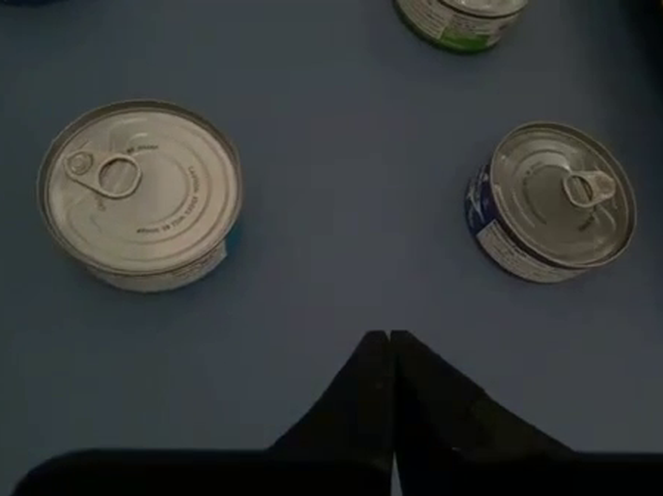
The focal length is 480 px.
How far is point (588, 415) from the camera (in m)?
0.249
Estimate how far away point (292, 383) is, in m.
0.224
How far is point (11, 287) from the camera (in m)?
0.214
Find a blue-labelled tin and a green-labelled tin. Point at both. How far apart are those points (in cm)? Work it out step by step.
Blue-labelled tin: pixel (548, 196), depth ≈ 25.3 cm
Green-labelled tin: pixel (463, 24), depth ≈ 29.0 cm
Offset in the image plane ≈ 11.7 cm
Depth offset = 29.0 - 25.3 = 3.7 cm
Total distance = √(offset in the image plane² + depth offset²) = √(11.7² + 3.7²) = 12.3 cm
